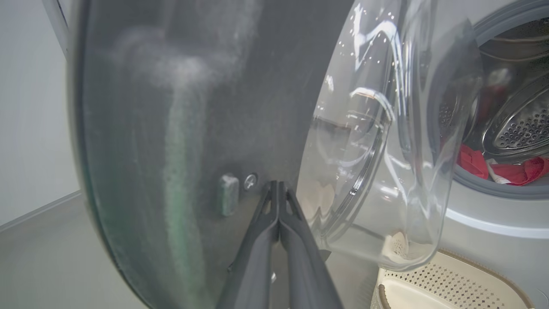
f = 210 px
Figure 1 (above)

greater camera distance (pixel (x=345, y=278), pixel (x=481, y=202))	pixel (x=345, y=278)
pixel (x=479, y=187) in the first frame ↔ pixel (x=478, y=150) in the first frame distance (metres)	0.072
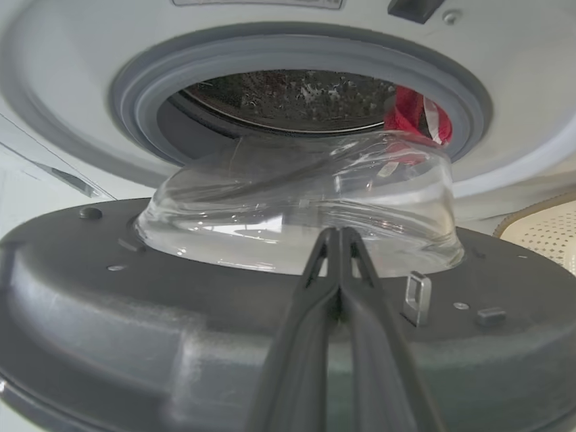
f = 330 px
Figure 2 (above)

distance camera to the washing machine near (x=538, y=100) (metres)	0.212
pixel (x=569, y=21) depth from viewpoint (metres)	0.145
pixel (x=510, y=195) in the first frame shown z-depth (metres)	0.359
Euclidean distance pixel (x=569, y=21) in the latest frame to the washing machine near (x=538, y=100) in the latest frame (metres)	0.079
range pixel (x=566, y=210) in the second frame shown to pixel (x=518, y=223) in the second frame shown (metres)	0.062
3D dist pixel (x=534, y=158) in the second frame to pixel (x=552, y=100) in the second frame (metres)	0.108
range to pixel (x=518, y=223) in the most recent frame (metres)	0.410
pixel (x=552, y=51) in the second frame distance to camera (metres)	0.166
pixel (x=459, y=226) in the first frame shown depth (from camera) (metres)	0.401
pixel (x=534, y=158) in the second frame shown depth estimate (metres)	0.297
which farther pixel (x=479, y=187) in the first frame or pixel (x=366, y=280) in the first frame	pixel (x=366, y=280) in the first frame
